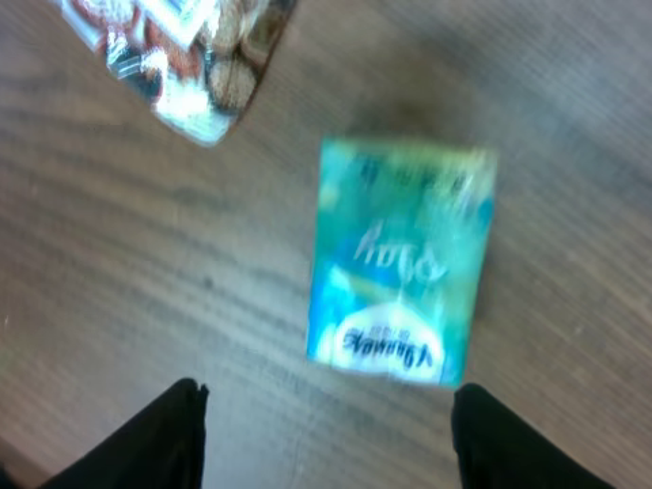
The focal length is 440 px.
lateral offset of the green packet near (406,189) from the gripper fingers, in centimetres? 1.8 centimeters right.
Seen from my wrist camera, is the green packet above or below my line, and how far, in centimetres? 3.3 centimeters up.
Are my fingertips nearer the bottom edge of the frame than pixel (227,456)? No.
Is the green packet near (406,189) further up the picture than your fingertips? Yes.
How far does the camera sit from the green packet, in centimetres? 12.4 centimeters.
